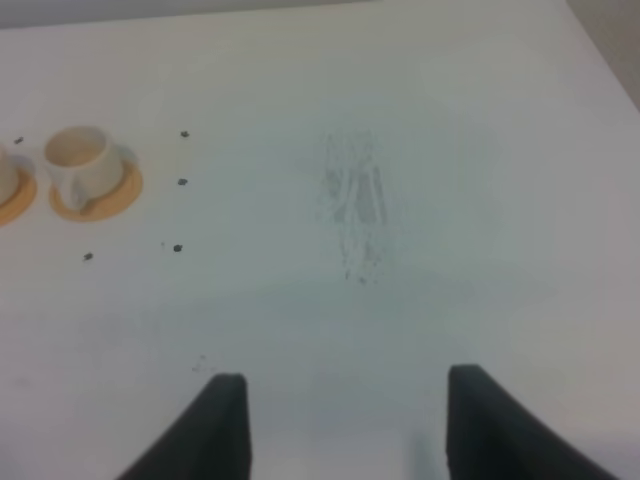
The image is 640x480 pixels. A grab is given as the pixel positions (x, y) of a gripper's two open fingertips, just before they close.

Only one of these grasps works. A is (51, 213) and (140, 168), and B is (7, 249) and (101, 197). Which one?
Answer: A

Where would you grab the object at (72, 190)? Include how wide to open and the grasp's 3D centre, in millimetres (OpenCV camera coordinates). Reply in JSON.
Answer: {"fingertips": [[41, 193], [135, 159]], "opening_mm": 76, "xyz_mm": [-184, -55, 490]}

